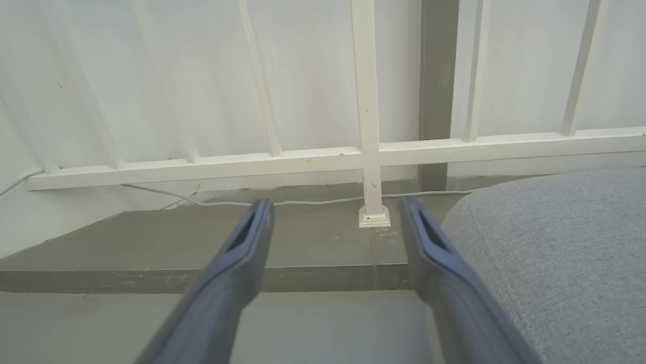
depth from camera for the point at (56,40)
[cm] Number only.
64.3
Looking at this photo, what's the depth of the point at (100,324) in cm? Number only.
66.8
Depth reading at the point at (564,164) in cm? Number only.
81.8
